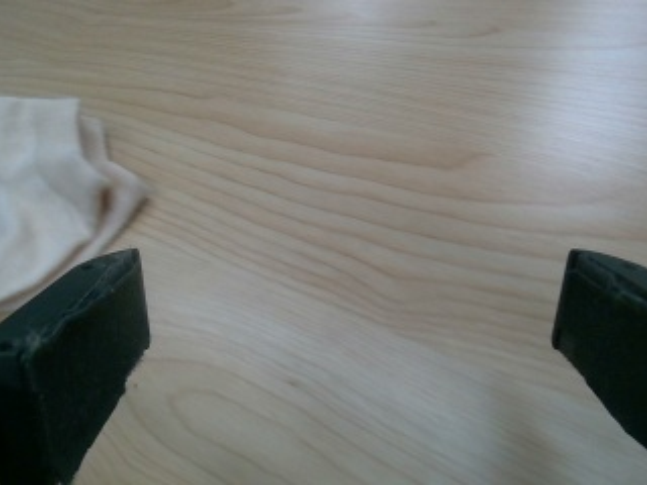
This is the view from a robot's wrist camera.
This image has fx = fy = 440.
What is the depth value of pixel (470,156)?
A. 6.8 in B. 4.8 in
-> A. 6.8 in
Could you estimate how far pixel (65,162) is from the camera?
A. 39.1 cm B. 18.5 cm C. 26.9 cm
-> B. 18.5 cm
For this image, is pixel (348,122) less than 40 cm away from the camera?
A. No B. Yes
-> B. Yes
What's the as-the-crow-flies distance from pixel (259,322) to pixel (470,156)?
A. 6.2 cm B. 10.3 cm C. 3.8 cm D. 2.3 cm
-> B. 10.3 cm
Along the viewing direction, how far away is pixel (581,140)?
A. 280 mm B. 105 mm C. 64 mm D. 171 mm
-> D. 171 mm
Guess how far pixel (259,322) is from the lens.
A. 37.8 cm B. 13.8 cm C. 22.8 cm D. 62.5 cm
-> B. 13.8 cm
